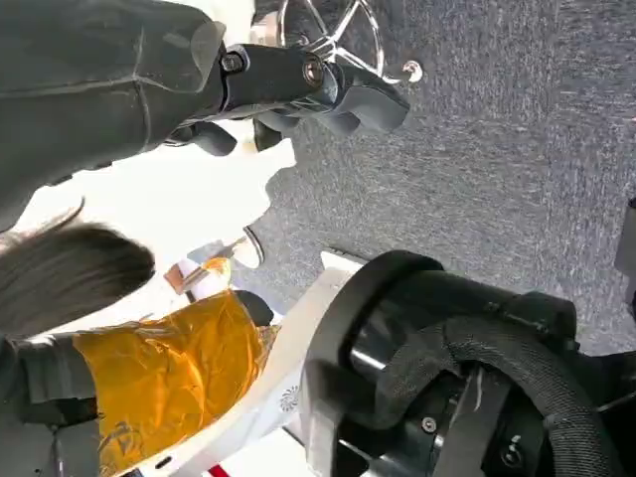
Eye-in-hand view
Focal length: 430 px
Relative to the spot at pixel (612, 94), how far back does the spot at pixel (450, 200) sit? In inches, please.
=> 8.2
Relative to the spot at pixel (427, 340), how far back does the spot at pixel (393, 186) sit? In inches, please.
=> 26.0
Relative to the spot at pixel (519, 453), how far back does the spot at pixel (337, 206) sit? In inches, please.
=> 30.4
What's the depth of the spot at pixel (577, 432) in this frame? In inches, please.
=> 4.5
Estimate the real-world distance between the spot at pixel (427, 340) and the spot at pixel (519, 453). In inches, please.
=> 1.8
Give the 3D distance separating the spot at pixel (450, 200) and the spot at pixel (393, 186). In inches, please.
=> 4.3
